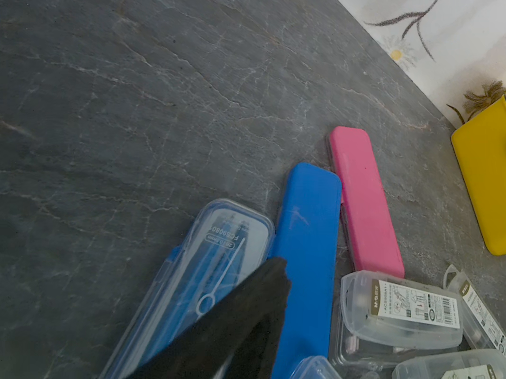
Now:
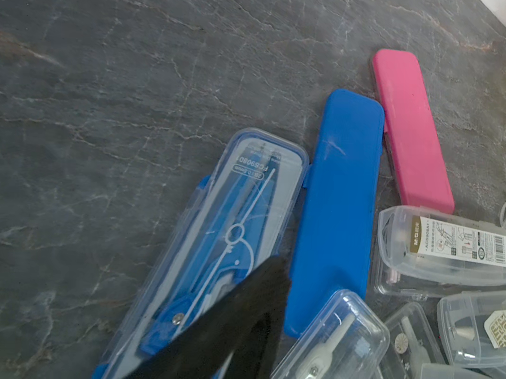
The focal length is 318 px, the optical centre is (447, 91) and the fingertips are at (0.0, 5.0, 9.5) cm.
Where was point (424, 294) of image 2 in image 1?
[380, 363]
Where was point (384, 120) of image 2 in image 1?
[341, 192]
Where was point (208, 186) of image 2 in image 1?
[179, 257]
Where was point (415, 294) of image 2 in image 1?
[371, 363]
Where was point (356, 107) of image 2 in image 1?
[317, 179]
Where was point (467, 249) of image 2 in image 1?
[420, 311]
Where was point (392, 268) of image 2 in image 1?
[353, 333]
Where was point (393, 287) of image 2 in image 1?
[352, 357]
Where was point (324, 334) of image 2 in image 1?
out of view
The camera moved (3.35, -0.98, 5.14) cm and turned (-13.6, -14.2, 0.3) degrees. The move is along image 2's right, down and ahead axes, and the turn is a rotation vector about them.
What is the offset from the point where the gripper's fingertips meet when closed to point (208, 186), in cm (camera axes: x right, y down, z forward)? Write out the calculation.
Same point in image 1: (179, 257)
Lens distortion: small
Without the rotation = (179, 257) rotated by (13.6, 14.2, -0.3) degrees = (307, 155)
Disparity in x = 307 - 208 = 99 px
Pixels from centre = 307 - 447 = -140 px
Depth = (focal length * move right - pixels from centre * move ahead) / disparity = (318 * 3.35 - (-140) * 5.14) / 99 = (1065.3 - (-719.6)) / 99 = 1784.9 / 99 = 18.0 cm
Right of the camera ≈ -13.5 cm
Down from the camera ≈ 5.1 cm
From the fingertips = (right, down, depth) - fingertips = (-13.5, 5.1, 18.0) - (0.0, 5.0, 9.5) = (-13.5, 0.1, 8.5) cm
Would the fingertips close on that exact spot? no
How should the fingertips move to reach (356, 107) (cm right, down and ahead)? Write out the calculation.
Same point in image 1: (317, 179)
Lens distortion: small
Without the rotation = (317, 179) rotated by (13.6, 14.2, -0.3) degrees = (405, 98)
Disparity in x = 405 - 356 = 49 px
Pixels from centre = 405 - 447 = -42 px
Depth = (focal length * move right - pixels from centre * move ahead) / disparity = (318 * 3.35 - (-42) * 5.14) / 49 = (1065.3 - (-215.88)) / 49 = 1281.18 / 49 = 26.1 cm
Right of the camera = (x - centre x) * depth / focal length = (356 - 447) * 26.1 / 318 = -7.5 cm
Down from the camera = (y - centre y) * depth / focal length = (107 - 91) * 26.1 / 318 = 1.3 cm
From the fingertips = (right, down, depth) - fingertips = (-7.5, 1.3, 26.1) - (0.0, 5.0, 9.5) = (-7.5, -3.7, 16.6) cm
Would the fingertips close on that exact spot? no
